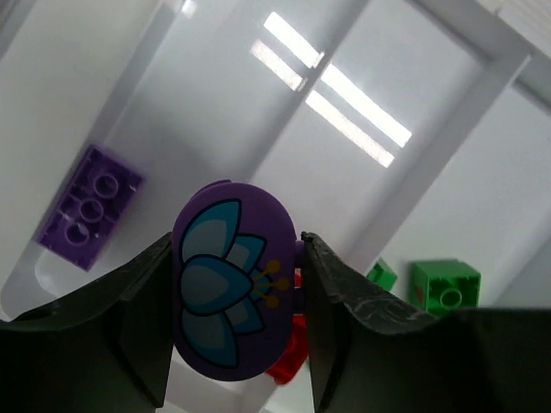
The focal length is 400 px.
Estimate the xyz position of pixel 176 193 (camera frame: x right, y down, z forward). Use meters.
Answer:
(-0.058, -0.008, 0.233)

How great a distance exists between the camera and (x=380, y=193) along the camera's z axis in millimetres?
242

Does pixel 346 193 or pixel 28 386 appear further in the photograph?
pixel 346 193

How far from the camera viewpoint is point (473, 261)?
0.259 metres

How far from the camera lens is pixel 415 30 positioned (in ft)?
0.721

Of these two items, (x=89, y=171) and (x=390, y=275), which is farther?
(x=390, y=275)

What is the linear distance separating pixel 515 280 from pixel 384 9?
0.186 m

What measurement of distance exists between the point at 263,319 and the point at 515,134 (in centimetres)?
19.8

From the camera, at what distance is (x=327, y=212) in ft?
0.797

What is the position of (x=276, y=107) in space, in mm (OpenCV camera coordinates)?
(0, -56, 224)

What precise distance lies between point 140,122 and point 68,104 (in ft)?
0.138

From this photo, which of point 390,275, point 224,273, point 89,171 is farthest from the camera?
point 390,275

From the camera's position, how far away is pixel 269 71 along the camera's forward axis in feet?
0.719

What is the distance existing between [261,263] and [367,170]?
5.23 inches

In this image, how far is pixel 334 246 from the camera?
9.81 inches

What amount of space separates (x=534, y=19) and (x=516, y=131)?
62mm

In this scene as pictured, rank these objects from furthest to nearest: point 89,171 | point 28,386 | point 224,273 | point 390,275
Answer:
1. point 390,275
2. point 89,171
3. point 224,273
4. point 28,386

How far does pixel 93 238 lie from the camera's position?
0.214 metres

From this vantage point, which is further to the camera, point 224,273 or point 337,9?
point 337,9

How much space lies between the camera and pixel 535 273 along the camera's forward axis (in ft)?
0.840

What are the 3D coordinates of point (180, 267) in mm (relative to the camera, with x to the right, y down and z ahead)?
(-29, 19, 122)

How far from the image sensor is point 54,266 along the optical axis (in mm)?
238

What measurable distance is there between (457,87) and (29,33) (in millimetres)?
238
